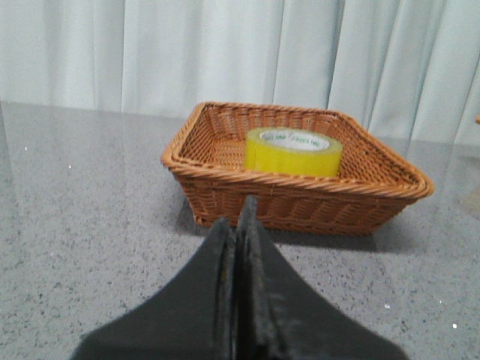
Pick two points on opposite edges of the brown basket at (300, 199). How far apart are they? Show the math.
Physical span ≈ 23.9 cm
Edges: (161, 161), (428, 177)
Apparent span = √((428 − 161)² + (177 − 161)²) = 267 px
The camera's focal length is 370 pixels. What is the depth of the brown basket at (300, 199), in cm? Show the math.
Depth = focal length × physical span / apparent span = 370 × 23.9 / 267 = 33.1 cm
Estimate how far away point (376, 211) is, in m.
0.318
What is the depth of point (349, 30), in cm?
71.6
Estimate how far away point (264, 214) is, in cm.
33.3
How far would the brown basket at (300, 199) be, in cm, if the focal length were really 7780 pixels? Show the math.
Depth = focal length × physical span / apparent span = 7780 × 23.9 / 267 = 696.4 cm
